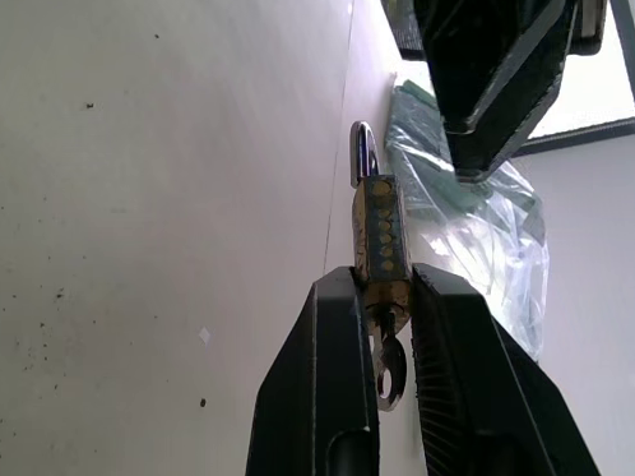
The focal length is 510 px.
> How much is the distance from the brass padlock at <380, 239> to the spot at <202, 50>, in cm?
19.4
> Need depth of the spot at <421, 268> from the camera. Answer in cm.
9.6
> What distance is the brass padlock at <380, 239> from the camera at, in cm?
10.1
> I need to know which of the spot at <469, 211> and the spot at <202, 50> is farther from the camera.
spot at <469, 211>
